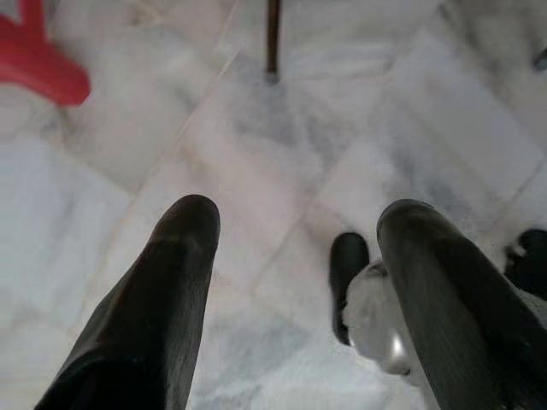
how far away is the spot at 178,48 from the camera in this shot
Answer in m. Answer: 0.648 m.
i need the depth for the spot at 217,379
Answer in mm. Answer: 632 mm.
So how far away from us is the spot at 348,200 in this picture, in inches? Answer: 24.5 in.
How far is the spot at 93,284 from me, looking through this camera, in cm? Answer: 65.4 cm.
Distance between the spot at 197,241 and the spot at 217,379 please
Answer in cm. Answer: 64.3 cm.
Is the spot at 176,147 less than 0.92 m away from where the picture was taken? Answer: Yep.
